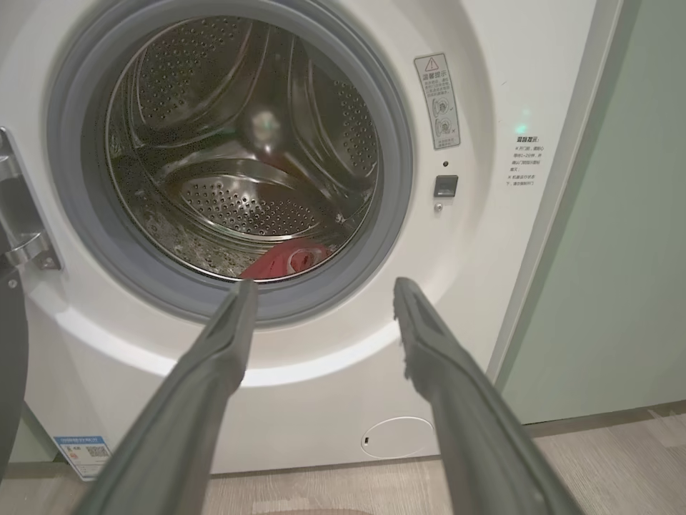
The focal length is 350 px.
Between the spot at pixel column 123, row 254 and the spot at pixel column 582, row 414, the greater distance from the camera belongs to the spot at pixel column 582, row 414.
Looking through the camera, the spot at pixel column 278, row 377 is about 453 millimeters away.
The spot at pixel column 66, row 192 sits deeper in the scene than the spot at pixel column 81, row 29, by 61 millimeters.
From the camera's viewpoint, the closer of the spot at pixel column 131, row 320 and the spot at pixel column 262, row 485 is the spot at pixel column 131, row 320.
